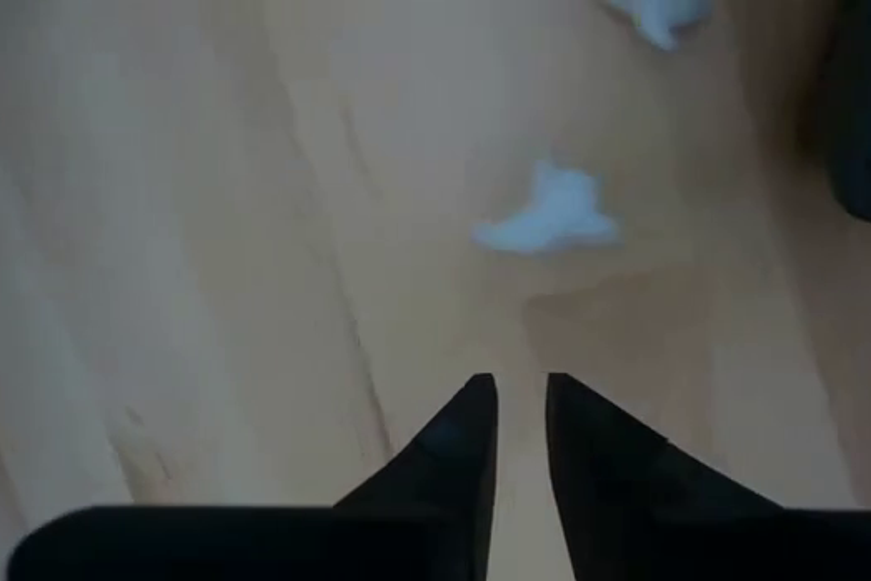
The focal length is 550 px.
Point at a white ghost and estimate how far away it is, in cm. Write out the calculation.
Position in the image: (548, 213)
Endpoints: (536, 164), (548, 250)
Apparent size = sqrt((548 - 536)^2 + (250 - 164)^2) = 87 px
Physical size ≈ 2.2 cm
Depth = focal length * physical size / apparent size = 550 * 2.2 / 87 = 13.9 cm
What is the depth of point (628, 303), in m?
0.142
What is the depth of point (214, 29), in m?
0.141
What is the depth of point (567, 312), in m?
0.144
